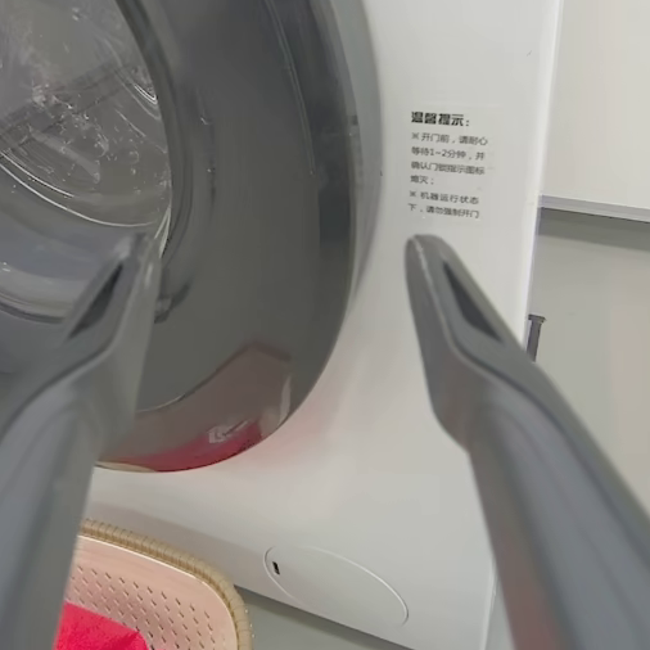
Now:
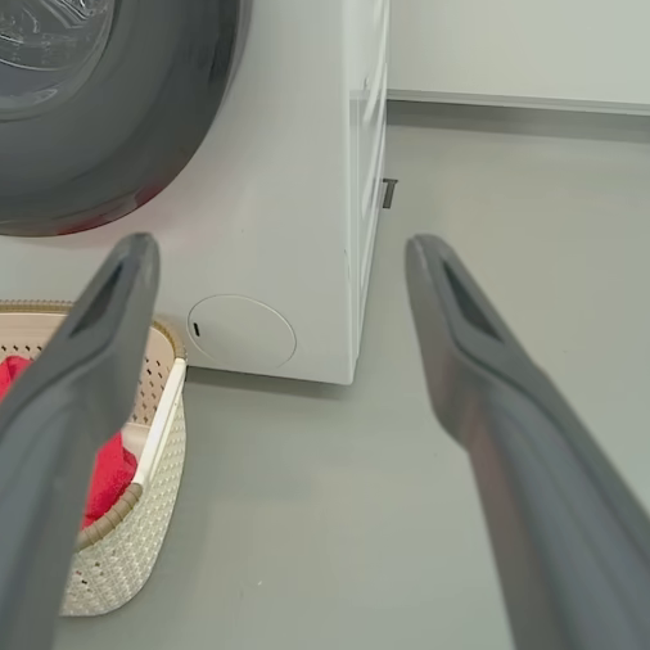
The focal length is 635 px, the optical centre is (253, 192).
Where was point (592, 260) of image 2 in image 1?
out of view
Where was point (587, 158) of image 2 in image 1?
out of view
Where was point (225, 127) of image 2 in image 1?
[325, 372]
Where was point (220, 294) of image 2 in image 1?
[308, 544]
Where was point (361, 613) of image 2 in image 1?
out of view
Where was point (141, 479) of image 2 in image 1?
out of view
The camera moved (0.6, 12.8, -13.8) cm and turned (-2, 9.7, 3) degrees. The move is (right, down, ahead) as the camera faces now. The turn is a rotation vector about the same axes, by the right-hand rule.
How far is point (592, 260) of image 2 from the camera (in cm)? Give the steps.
In image 1: out of view, so can't triangulate
Depth ≈ 77.5 cm
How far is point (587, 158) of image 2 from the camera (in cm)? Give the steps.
In image 1: out of view, so can't triangulate
Depth ≈ 96.8 cm
